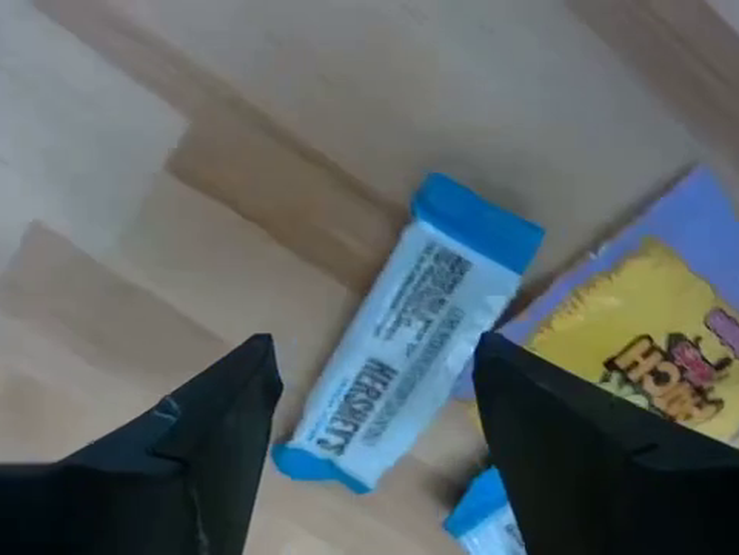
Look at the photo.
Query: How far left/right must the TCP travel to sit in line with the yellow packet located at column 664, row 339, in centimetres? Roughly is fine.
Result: Right 7 cm
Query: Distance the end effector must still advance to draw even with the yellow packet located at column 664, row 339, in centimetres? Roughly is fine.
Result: 2 cm
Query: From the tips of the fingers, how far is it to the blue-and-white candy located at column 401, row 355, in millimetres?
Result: 16 mm
